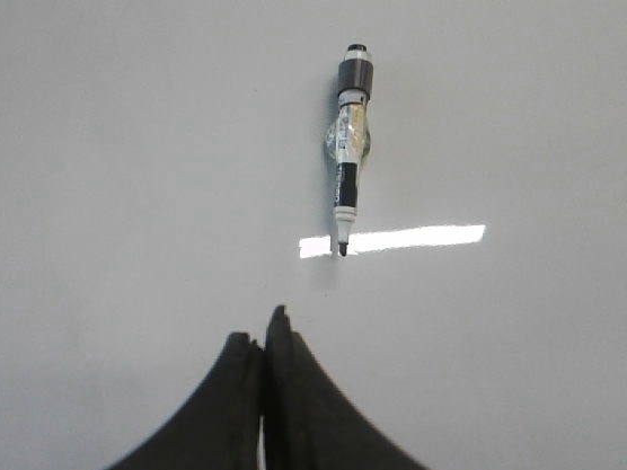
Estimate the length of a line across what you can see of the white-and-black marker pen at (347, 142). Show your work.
True size ≈ 13.3 cm
Edges: (343, 255), (352, 45)
Apparent size = √((352 - 343)² + (255 - 45)²) = 210 px
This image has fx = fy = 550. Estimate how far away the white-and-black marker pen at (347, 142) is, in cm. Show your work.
Distance from the camera = focal length × true size / apparent size = 550 × 13.3 / 210 = 34.8 cm
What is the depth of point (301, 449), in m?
0.077
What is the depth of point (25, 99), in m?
0.381
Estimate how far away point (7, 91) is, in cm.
38.2
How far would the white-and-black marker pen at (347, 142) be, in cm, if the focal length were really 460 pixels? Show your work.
Distance from the camera = focal length × true size / apparent size = 460 × 13.3 / 210 = 29.1 cm
